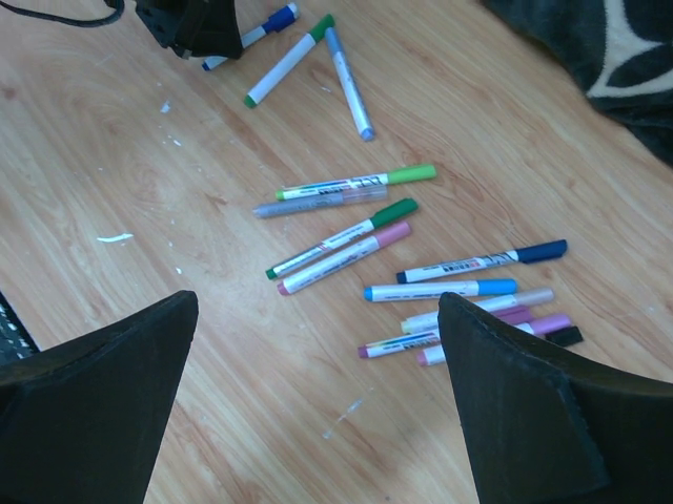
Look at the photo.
[request] Pixel <625, 122> vs pixel <519, 387>, which is nearer the lens?
[reply] Pixel <519, 387>
[request] Between pixel <531, 342> and pixel <335, 147>, how much farther out is the latter?
[reply] 11.1 inches
[request] i need the depth for pixel <225, 148>
[reply] 15.3 inches
[request] Less than 5 inches between the lens and pixel <22, 436>? Answer yes or no.
[reply] Yes
